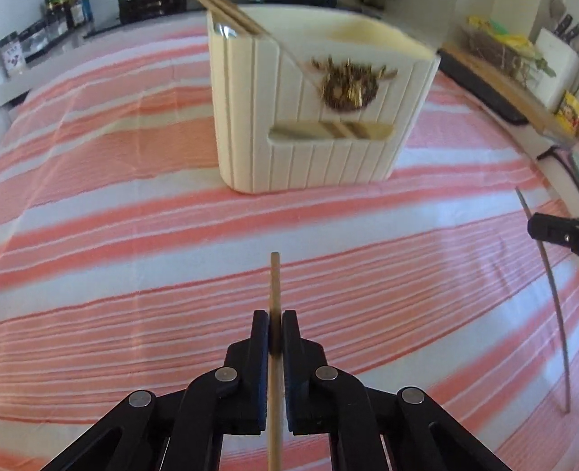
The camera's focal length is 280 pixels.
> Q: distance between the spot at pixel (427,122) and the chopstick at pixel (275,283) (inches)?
About 13.0 inches apart.
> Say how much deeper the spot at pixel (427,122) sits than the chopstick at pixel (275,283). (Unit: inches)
7.5 inches farther.
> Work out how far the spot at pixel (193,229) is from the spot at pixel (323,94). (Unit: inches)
approx 5.1 inches
